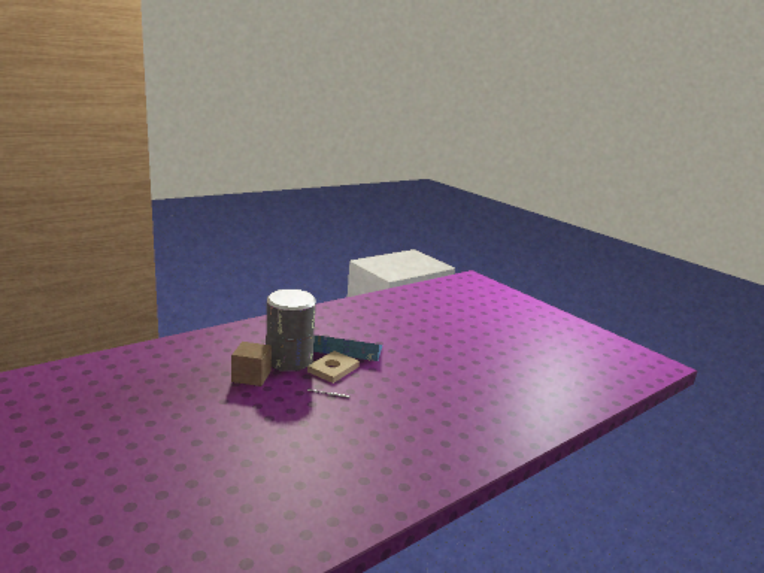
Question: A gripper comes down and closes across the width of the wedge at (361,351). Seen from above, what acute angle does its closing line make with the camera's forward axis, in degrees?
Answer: 8

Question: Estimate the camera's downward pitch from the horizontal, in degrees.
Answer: 22

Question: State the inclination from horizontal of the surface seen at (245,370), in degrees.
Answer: 90

